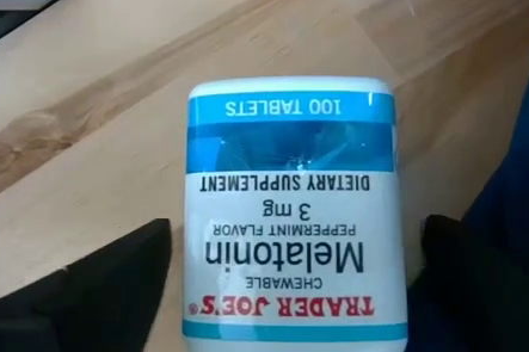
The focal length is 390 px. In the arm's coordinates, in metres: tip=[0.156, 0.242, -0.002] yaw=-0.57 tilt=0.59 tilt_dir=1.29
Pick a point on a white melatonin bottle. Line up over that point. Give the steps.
White melatonin bottle: pixel (296, 201)
Where the gripper would land: (308, 241)
Error right in the picture ~ 0.000 m
Error up in the picture ~ 0.009 m
Picture right, in the arm's axes = (cos(yaw), sin(yaw)) = (cos(-0.57), sin(-0.57)) = (0.842, -0.540)
Picture up, in the arm's axes = (-sin(yaw), cos(yaw)) = (0.540, 0.842)
Move = error right * picture right + error up * picture up = 0.000 * (0.842, -0.540) + 0.009 * (0.540, 0.842) = (0.005, 0.008) m
Goal = tip + move = (0.156, 0.242) + (0.005, 0.008) = (0.161, 0.250) m
Length of the move = sqrt(0.005**2 + 0.008**2) = 0.009 m
Already lined up (within 0.02 m)? 0.009 < 0.02, so yes
